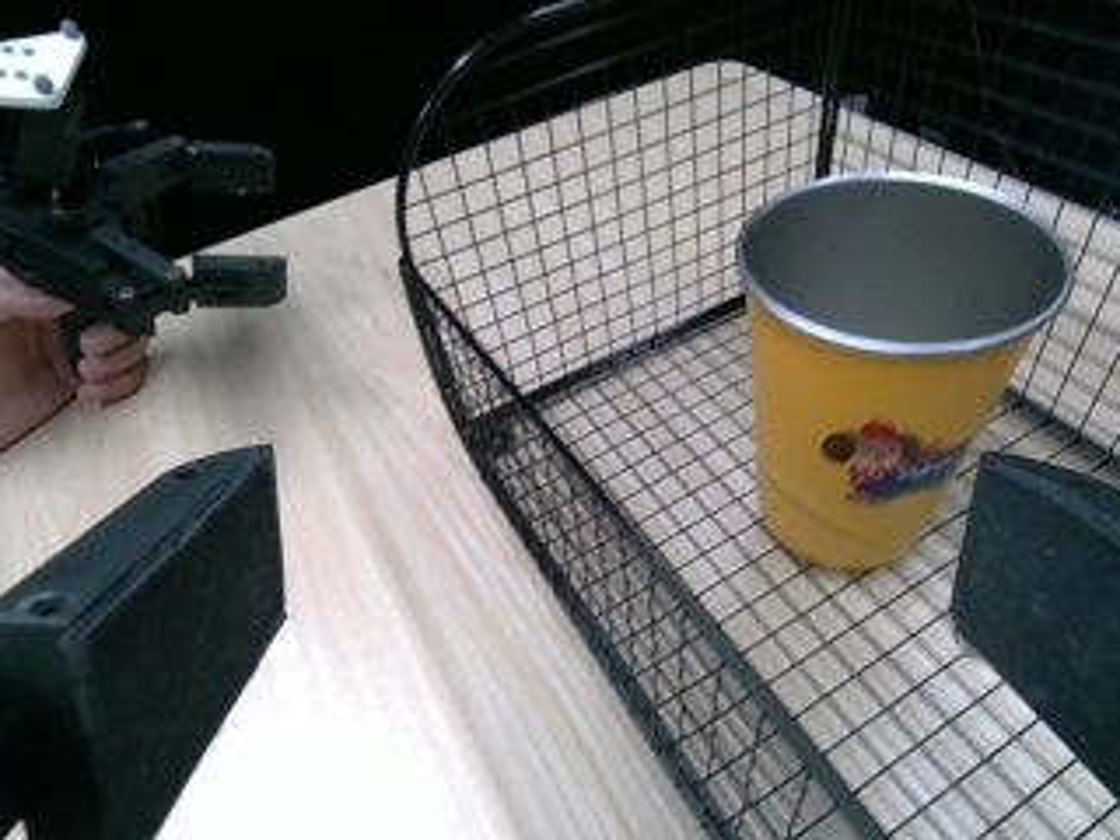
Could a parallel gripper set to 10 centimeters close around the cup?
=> Yes
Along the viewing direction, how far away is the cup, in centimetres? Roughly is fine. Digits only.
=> 19
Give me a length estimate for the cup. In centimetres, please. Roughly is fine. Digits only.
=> 12
